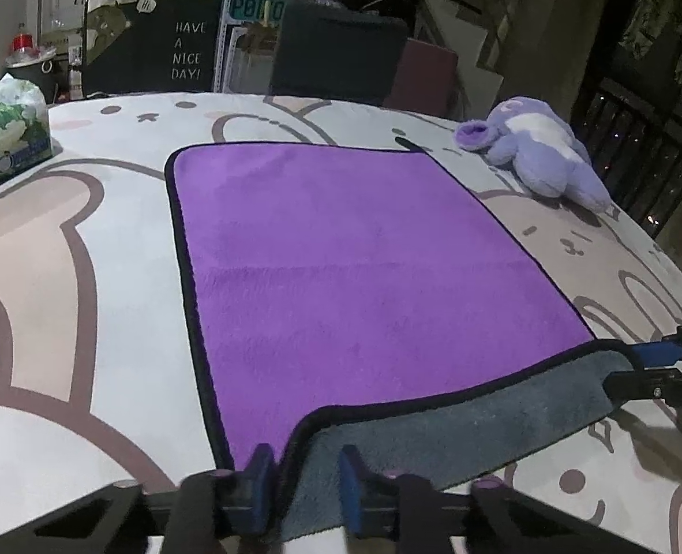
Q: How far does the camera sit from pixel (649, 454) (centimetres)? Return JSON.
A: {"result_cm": 23.4}
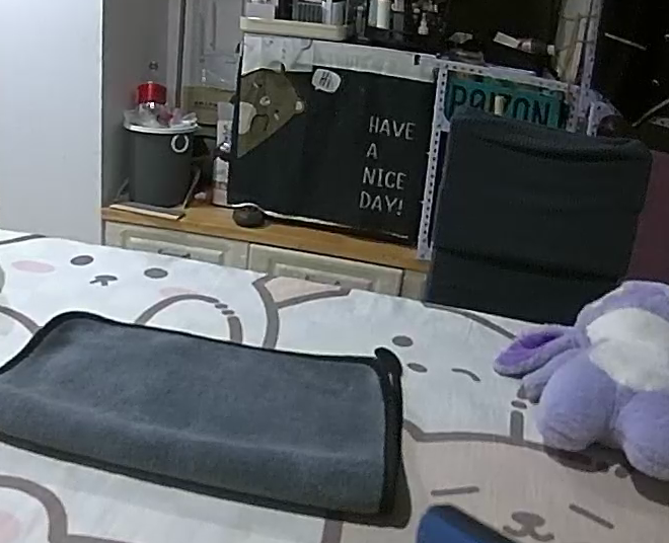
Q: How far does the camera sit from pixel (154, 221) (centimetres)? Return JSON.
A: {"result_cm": 241.0}
